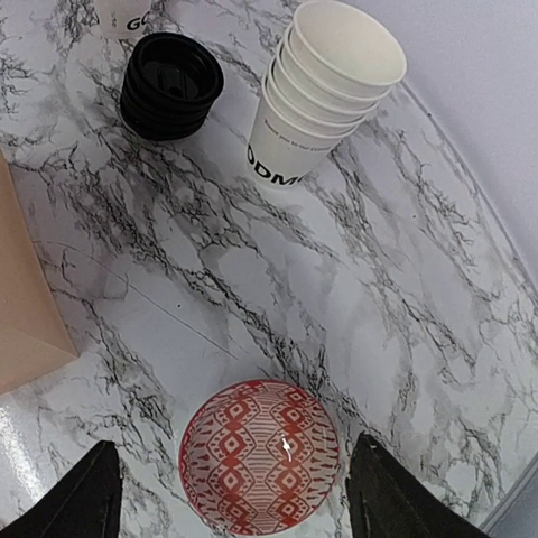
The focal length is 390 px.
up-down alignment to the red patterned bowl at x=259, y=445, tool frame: down by 6.8in
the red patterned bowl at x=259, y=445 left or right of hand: right
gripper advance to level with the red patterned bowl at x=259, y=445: 5.4in
